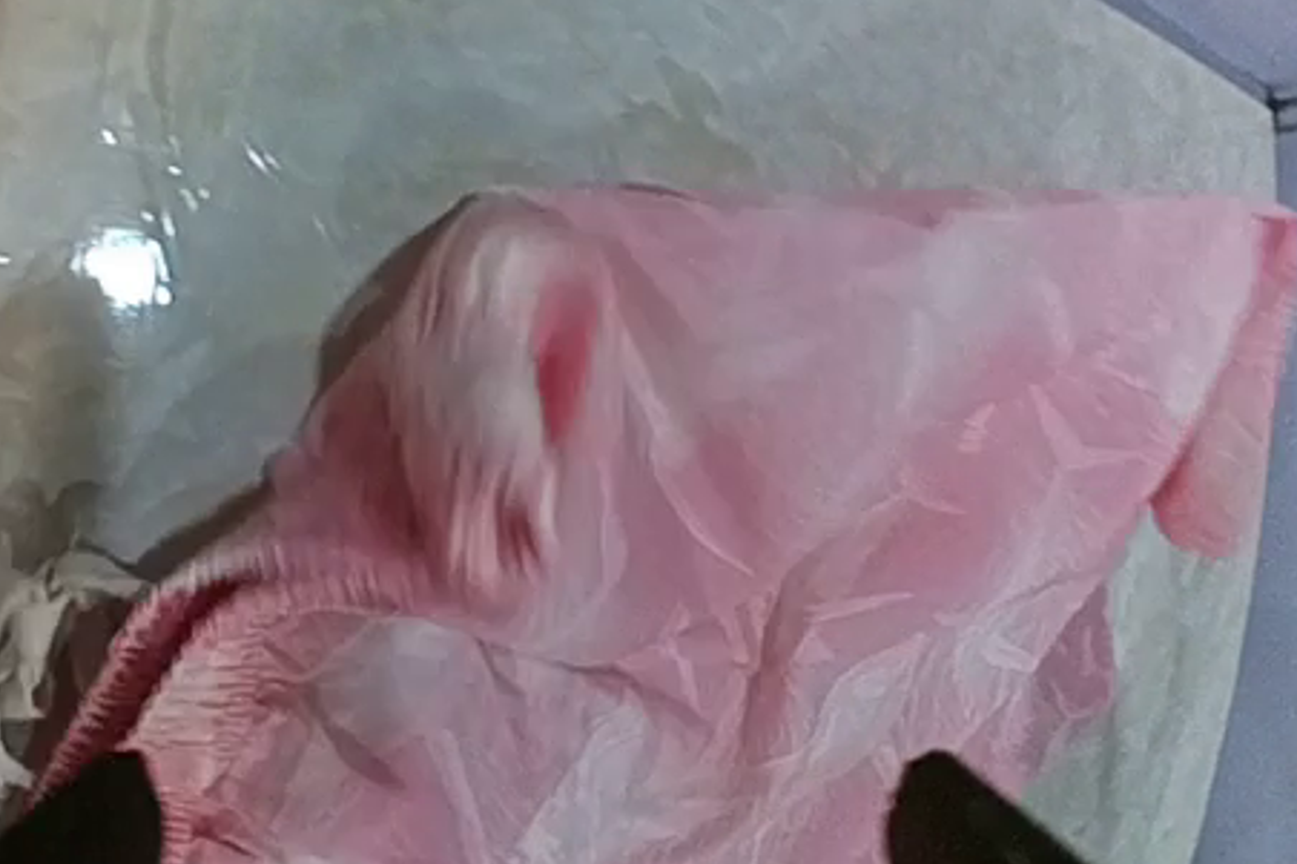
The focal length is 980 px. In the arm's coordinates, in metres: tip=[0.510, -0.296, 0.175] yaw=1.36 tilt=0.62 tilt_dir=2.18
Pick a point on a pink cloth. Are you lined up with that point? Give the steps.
Pink cloth: pixel (460, 701)
Spot straight below the gripper: (239, 518)
Error right in the picture ≈ 0.062 m
Error up in the picture ≈ -0.060 m
Picture right, in the arm's axes = (cos(yaw), sin(yaw)) = (cos(1.36), sin(1.36)) = (0.209, 0.978)
Picture up, in the arm's axes = (-sin(yaw), cos(yaw)) = (-0.978, 0.209)
Move = error right × picture right + error up × picture up = 0.062 × (0.209, 0.978) + (-0.060) × (-0.978, 0.209) = (0.072, 0.048) m
New position = tip + move = (0.510, -0.296) + (0.072, 0.048) = (0.582, -0.248) m
Length of the move = √(0.072² + 0.048²) = 0.087 m
Lined up (within 0.02 m)? 0.087 ≥ 0.02, so no
